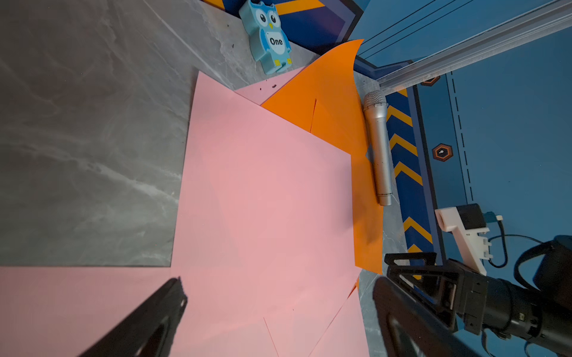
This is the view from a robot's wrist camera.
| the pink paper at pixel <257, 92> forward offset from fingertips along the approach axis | 18.4 cm. |
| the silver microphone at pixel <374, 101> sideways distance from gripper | Right 19.8 cm. |
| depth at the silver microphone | 41.9 cm. |
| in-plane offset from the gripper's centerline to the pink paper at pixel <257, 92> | Left 2.6 cm, up 6.4 cm. |
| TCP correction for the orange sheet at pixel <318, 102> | Right 6.3 cm, up 4.1 cm. |
